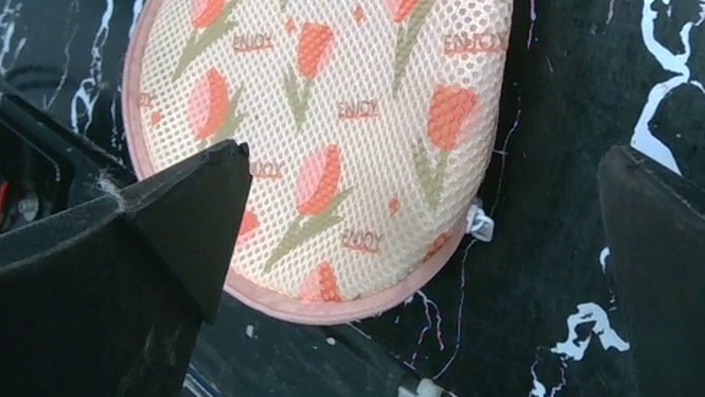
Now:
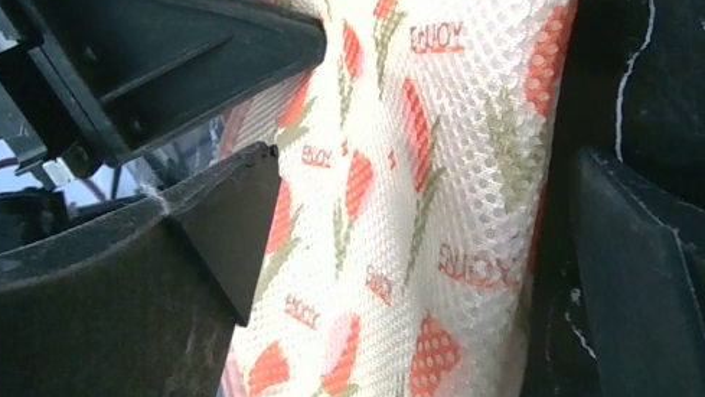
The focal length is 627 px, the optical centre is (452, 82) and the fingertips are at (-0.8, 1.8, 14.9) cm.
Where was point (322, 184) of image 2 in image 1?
[264, 61]
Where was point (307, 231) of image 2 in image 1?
[252, 106]
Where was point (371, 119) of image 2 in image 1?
out of view
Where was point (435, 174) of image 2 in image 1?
out of view
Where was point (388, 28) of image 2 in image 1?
out of view
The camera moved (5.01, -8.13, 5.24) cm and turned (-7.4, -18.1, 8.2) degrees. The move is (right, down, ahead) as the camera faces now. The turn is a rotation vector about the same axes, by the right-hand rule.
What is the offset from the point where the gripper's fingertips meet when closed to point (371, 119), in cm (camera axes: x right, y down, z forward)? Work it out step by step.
Match in image 1: out of view, so can't triangulate
Estimated depth ≈ 19.1 cm
Right of the camera = (x - centre x) * depth / focal length = (371 - 452) * 19.1 / 627 = -2.5 cm
Down from the camera = (y - centre y) * depth / focal length = (119 - 82) * 19.1 / 627 = 1.1 cm
From the fingertips = (right, down, depth) - fingertips = (-2.5, 1.1, 19.1) - (-0.8, 1.8, 14.9) = (-1.7, -0.7, 4.2) cm
Would the fingertips close on that exact spot? no
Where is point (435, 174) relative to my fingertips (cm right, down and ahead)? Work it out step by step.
Match in image 1: out of view, so can't triangulate
Estimated depth ≈ 14.3 cm
Right of the camera = (x - centre x) * depth / focal length = (435 - 452) * 14.3 / 627 = -0.4 cm
Down from the camera = (y - centre y) * depth / focal length = (174 - 82) * 14.3 / 627 = 2.1 cm
From the fingertips = (right, down, depth) - fingertips = (-0.4, 2.1, 14.3) - (-0.8, 1.8, 14.9) = (0.4, 0.3, -0.6) cm
Would the fingertips close on that exact spot? yes
